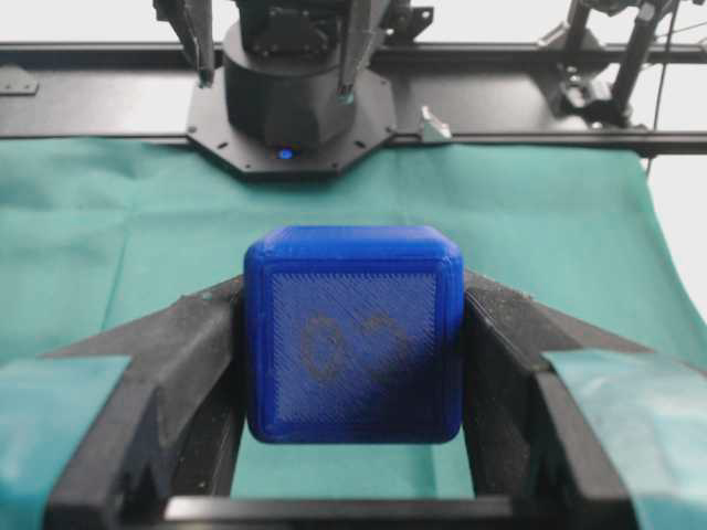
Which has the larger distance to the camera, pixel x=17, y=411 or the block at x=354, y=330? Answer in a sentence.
When pixel x=17, y=411 and the block at x=354, y=330 are compared by camera distance, the farther is the block at x=354, y=330.
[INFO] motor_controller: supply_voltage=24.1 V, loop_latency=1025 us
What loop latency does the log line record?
The log line records a loop latency of 1025 us.
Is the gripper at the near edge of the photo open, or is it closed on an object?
The gripper is closed on an object.
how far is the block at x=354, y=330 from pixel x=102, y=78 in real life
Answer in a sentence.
From pixel x=102, y=78 to the block at x=354, y=330 it is 27.4 inches.
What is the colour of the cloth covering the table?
Teal green
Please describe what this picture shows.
The picture shows a gripper holding a blue block with faint markings on its face above a table covered with a green cloth, with the black base of a robot arm mounted on a dark rail in the background.
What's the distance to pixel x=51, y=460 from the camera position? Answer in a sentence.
In this image, the depth of pixel x=51, y=460 is roughly 3.5 inches.
